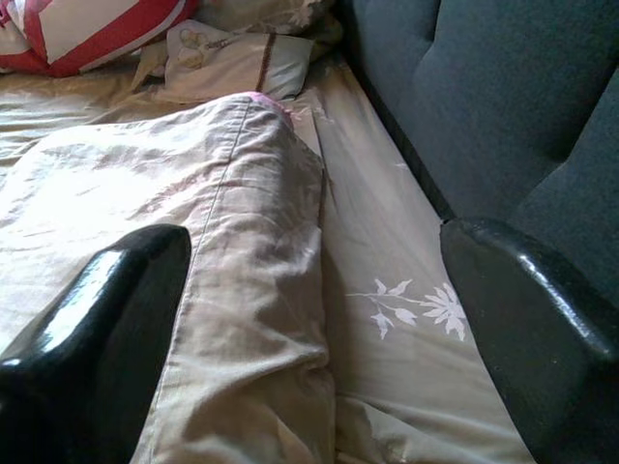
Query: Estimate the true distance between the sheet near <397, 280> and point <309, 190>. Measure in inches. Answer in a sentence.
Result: Between the sheet near <397, 280> and point <309, 190>, the distance is 6.0 in.
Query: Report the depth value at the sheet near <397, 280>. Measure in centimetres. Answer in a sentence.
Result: From the lens, the sheet near <397, 280> is about 44.0 cm away.
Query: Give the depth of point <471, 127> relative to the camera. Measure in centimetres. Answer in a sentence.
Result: The depth of point <471, 127> is 38.8 cm.
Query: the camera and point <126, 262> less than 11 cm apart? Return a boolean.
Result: true
